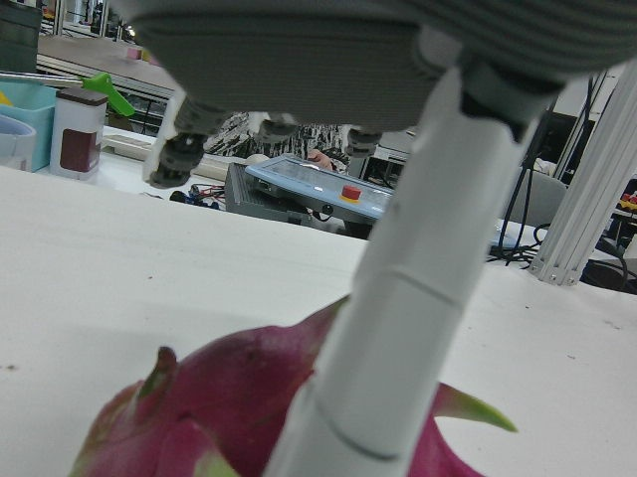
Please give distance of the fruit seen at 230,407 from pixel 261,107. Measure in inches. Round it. ~3 in
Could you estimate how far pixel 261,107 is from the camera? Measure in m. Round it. ~0.10 m
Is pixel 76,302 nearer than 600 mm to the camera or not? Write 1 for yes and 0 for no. 1
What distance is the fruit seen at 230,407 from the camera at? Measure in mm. ~135 mm
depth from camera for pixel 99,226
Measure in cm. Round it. ~43 cm
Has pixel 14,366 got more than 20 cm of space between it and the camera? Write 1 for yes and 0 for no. 1
